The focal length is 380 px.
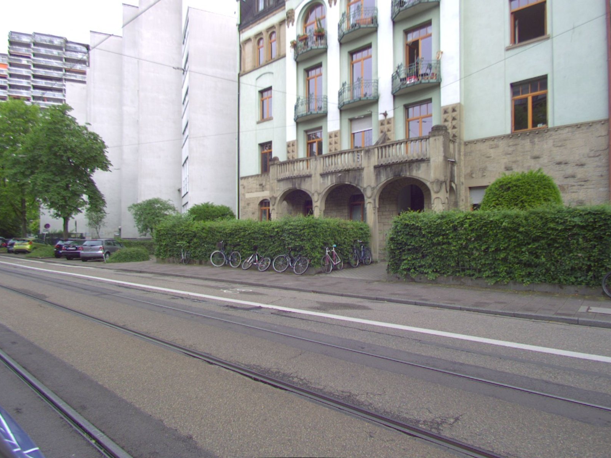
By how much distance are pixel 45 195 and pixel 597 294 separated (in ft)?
111

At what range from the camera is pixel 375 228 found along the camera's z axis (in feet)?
55.3

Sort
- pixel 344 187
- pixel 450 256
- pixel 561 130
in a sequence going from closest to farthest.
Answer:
pixel 450 256 → pixel 561 130 → pixel 344 187

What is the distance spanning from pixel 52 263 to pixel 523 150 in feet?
92.8

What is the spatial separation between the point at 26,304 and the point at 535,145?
1698 centimetres

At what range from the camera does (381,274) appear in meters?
14.0

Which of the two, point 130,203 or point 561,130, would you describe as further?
point 130,203

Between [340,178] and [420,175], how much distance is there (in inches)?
152

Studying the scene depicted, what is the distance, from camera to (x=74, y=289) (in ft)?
37.5

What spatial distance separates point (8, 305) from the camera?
8447 mm

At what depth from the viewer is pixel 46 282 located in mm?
13188

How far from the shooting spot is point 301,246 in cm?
1405

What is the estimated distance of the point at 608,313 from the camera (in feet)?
23.2

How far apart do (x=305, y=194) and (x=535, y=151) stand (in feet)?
33.2

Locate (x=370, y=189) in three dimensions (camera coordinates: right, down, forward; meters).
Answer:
(2.90, -1.68, 16.88)

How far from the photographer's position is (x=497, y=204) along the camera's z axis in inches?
429

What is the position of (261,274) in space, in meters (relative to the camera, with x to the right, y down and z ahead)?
(-1.70, 1.75, 14.84)

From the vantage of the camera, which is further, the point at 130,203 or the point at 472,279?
the point at 130,203

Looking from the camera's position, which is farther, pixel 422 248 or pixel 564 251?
pixel 422 248

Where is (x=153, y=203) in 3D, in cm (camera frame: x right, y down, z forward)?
(-1308, -217, 3262)

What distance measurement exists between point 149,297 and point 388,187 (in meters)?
11.9

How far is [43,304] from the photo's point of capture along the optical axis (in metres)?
8.75

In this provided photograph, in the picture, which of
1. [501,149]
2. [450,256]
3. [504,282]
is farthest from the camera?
[501,149]
